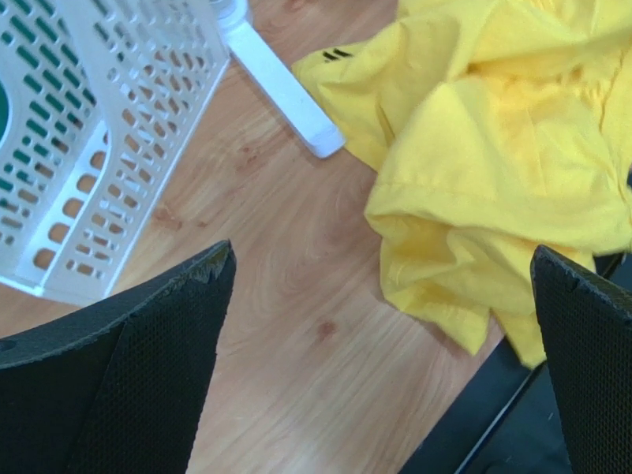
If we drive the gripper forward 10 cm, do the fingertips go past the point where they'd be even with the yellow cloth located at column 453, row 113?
No.
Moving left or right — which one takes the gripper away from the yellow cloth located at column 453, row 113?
left
